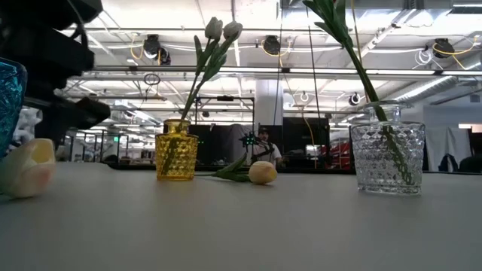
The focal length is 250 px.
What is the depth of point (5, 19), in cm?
27.0
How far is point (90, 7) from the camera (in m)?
0.279
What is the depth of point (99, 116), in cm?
34.1
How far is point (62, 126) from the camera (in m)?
0.282
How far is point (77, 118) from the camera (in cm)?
30.0
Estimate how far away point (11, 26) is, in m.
0.268
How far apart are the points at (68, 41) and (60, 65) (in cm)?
2.5
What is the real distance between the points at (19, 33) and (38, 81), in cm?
5.3
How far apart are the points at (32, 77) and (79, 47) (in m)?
0.062
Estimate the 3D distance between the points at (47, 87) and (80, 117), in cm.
4.6
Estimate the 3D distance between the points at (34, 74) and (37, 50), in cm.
4.9
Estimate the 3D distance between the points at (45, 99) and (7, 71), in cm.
4.6
